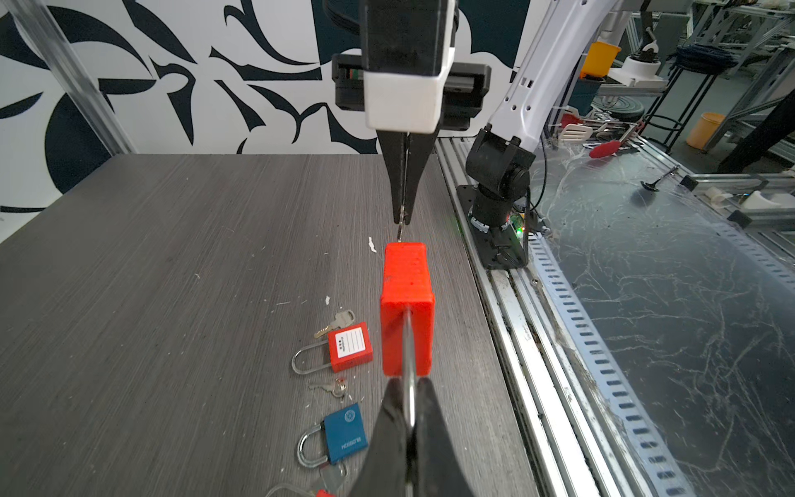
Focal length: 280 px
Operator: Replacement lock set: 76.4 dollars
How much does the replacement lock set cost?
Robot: 76.4 dollars
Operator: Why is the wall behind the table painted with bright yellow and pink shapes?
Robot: The wall isn't yellow and pink; it has dark shapes on a white background.
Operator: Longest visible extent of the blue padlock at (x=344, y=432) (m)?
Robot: 0.064
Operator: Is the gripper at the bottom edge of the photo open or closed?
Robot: It is closed, with its fingers together around the padlock's shackle.
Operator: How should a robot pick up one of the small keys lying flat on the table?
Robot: Pinch it gently by its wide head
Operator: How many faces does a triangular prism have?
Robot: Five faces
